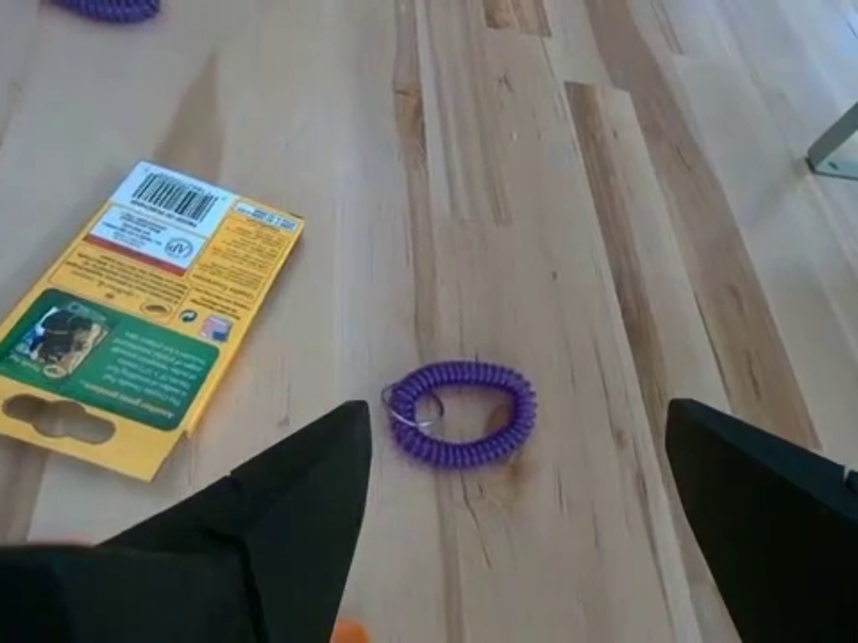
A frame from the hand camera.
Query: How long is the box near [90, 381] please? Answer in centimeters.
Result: 11.4 centimeters
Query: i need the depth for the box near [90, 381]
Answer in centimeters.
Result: 18.6 centimeters
